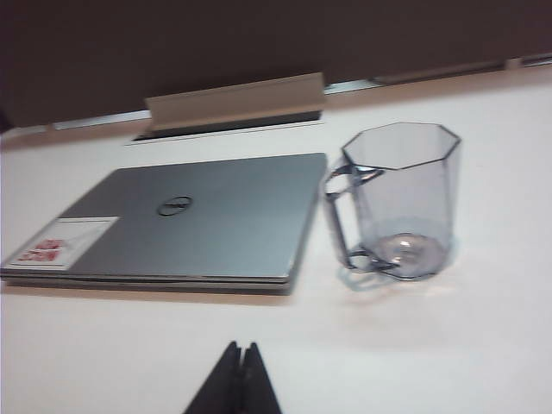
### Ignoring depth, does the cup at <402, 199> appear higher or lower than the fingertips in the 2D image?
higher

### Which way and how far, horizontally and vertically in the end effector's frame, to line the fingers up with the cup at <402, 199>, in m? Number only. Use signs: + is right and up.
[0.089, -0.057]

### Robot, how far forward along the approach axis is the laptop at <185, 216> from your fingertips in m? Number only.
0.292

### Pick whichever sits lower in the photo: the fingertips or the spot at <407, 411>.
the spot at <407, 411>

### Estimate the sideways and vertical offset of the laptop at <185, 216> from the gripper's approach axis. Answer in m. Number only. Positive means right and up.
[-0.100, -0.150]

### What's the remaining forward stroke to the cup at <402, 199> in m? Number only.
0.174

